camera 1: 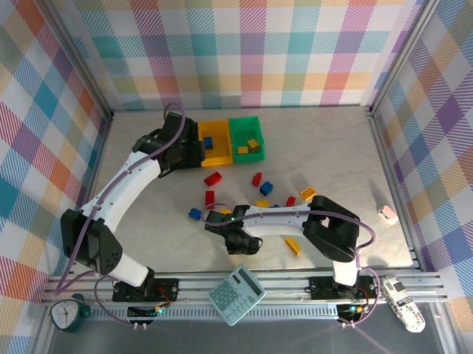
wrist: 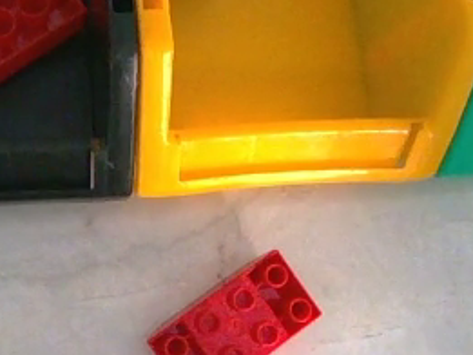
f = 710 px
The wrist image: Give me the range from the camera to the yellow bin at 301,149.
27.6 cm.
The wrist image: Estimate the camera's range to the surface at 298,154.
27.7 cm.
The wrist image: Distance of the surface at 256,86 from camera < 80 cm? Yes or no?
Yes.
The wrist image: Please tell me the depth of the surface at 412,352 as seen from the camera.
31.7 cm.
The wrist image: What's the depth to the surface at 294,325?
28.5 cm.
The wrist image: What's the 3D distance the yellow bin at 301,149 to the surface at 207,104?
5.4 cm.
